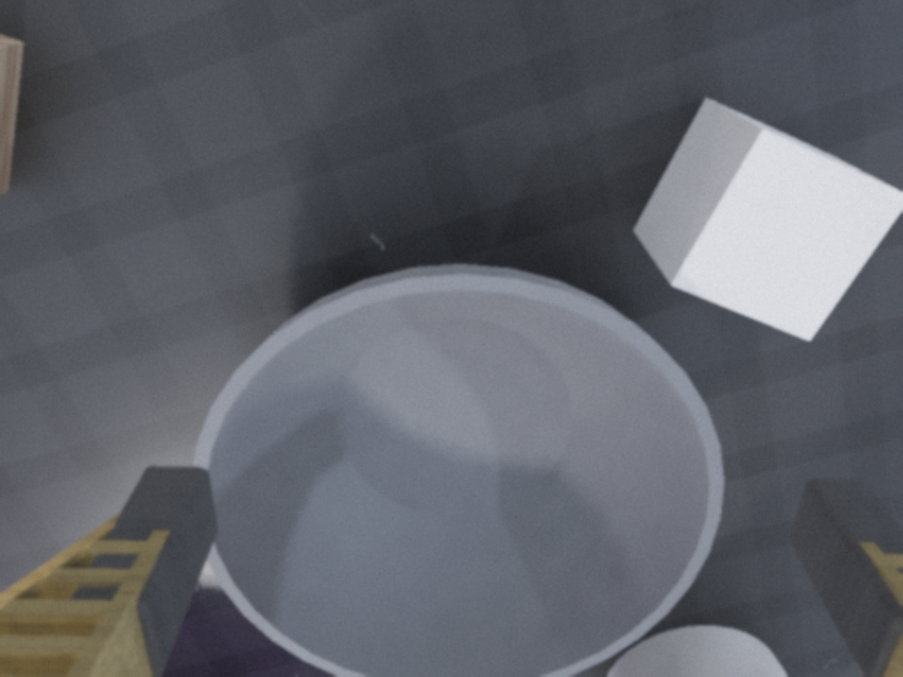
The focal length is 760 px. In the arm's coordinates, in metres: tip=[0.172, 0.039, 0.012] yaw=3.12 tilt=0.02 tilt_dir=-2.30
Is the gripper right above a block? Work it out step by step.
Block: pixel (762, 221)
Where the gripper would land: (482, 310)
Error right in the image ≈ 0.049 m
Error up in the image ≈ 0.031 m
Image right, in the arm's axes = (cos(yaw), sin(yaw)) = (cos(3.12), sin(3.12)) = (-1.000, 0.022)
Image up, in the arm's axes = (-sin(yaw), cos(yaw)) = (-0.022, -1.000)
Move = error right × image right + error up × image up = 0.049 × (-1.000, 0.022) + 0.031 × (-0.022, -1.000) = (-0.050, -0.030) m
Target = tip + move = (0.172, 0.039) + (-0.050, -0.030) = (0.122, 0.009) m
Length of the move = √((-0.050)² + (-0.030)²) = 0.058 m
Lined up (within 0.02 m)? 0.058 ≥ 0.02, so no
